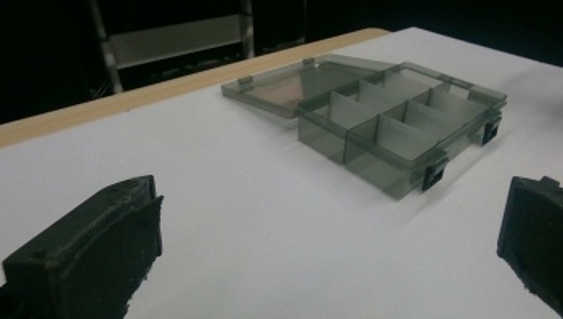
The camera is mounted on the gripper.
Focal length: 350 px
Question: In three-dimensional space, how far apart are the spot at pixel column 116, row 76 and the spot at pixel column 254, row 156?
Answer: Between the spot at pixel column 116, row 76 and the spot at pixel column 254, row 156, the distance is 149.1 centimeters.

Question: Tell me the distance from the viewpoint to the spot at pixel column 493, row 156.
Answer: The distance between the lens and the spot at pixel column 493, row 156 is 34.9 centimeters.

Question: farther from camera: the spot at pixel column 465, row 104 or the spot at pixel column 132, row 238?
Answer: Looking at the spot at pixel column 465, row 104 and the spot at pixel column 132, row 238, the one further back is the spot at pixel column 465, row 104.

